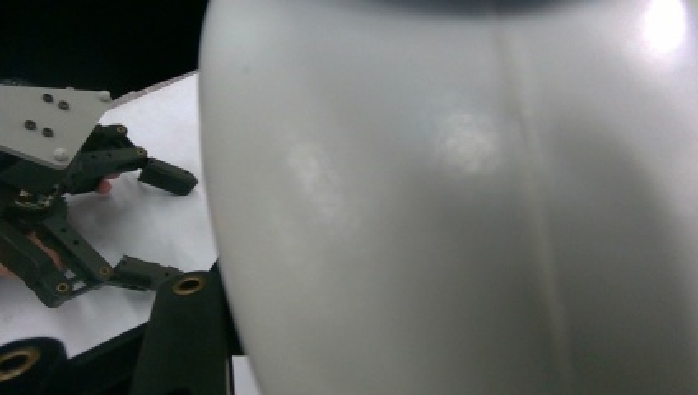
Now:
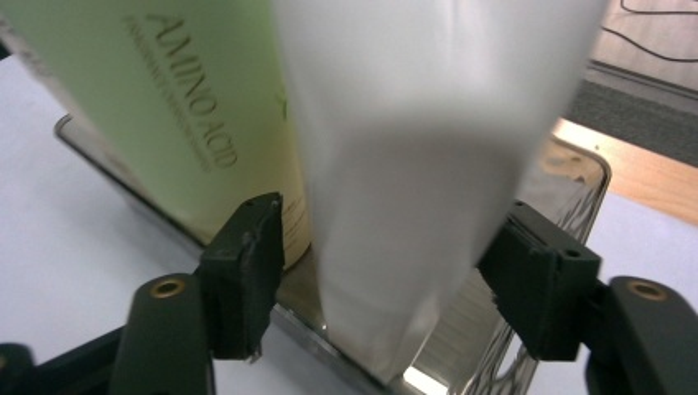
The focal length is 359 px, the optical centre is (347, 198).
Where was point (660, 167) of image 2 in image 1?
out of view
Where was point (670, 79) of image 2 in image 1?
out of view
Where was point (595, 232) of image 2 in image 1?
out of view
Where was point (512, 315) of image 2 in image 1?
on the gripper
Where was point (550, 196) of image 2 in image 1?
out of view
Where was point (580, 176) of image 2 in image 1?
out of view
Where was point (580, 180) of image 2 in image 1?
out of view
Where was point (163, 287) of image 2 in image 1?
on the gripper
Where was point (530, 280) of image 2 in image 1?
on the gripper
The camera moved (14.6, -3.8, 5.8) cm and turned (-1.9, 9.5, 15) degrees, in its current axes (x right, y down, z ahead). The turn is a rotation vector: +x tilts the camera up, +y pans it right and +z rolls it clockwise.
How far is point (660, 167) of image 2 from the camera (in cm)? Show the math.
In image 1: out of view, so can't triangulate
Estimated depth ≈ 29.5 cm
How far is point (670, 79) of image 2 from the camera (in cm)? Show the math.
In image 1: out of view, so can't triangulate
Estimated depth ≈ 130.8 cm
